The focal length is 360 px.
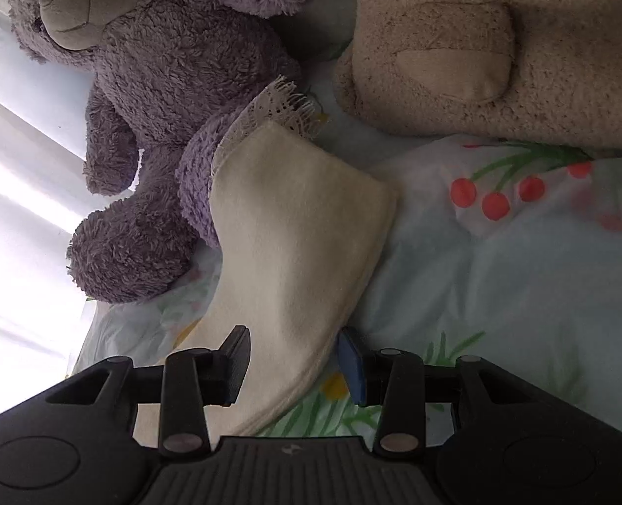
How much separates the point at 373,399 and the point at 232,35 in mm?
278

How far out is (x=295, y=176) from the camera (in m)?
0.174

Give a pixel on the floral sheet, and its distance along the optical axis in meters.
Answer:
(533, 270), 0.111 meters

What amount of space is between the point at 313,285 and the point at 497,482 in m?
0.125

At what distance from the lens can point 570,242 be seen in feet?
0.342

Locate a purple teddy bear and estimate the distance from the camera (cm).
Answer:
(149,78), 26.1 cm

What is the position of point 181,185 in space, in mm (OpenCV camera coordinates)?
(-90, -47, 246)

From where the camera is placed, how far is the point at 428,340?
13.0 centimetres

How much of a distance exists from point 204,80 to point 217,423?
0.822ft

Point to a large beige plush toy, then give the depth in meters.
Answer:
(508, 24), 0.105 meters

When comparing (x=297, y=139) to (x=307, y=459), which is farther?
(x=297, y=139)

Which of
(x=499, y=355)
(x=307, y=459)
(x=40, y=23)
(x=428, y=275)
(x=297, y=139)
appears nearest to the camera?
(x=307, y=459)

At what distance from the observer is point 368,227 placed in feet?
0.532

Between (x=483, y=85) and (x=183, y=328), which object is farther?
(x=183, y=328)

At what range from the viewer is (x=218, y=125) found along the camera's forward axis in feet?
0.784

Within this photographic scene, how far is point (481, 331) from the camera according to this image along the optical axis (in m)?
0.117

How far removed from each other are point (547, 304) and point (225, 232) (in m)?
0.159

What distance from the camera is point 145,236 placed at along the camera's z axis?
0.883 feet

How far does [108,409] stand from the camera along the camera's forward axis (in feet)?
0.200

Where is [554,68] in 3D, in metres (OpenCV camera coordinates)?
(0.090, -0.066, 0.100)
